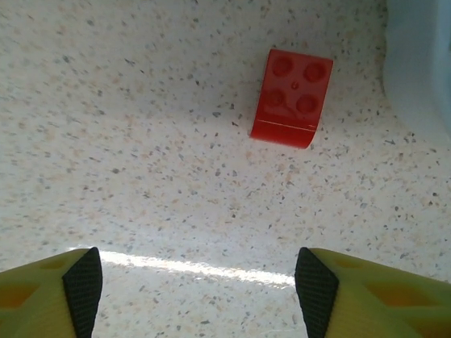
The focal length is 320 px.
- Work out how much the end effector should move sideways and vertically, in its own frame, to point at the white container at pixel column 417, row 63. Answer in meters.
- Right 0.083 meters, up 0.048 meters.
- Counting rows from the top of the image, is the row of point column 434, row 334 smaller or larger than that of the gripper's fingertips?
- Larger.
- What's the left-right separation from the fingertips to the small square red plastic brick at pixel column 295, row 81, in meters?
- Right 0.049 meters.
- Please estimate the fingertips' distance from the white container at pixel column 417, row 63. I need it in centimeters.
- 11.0 centimeters.
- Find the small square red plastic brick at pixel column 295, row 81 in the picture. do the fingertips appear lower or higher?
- Lower.
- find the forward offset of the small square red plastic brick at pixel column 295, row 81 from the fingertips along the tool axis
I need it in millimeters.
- 88 millimeters.
